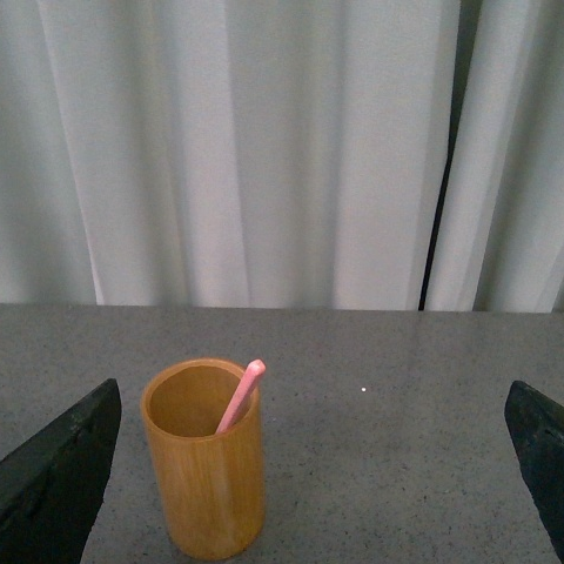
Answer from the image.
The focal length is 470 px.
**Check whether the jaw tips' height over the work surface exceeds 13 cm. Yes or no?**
yes

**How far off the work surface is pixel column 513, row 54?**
It's 31.7 cm up.

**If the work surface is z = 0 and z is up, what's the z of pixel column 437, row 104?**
Its height is 26.8 cm.

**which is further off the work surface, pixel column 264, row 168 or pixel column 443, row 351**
Pixel column 264, row 168 is higher.

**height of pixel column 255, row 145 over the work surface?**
Its height is 22.5 cm.

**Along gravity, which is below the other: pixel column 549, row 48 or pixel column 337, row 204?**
It's pixel column 337, row 204.

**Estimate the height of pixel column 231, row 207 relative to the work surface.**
It's 15.0 cm up.

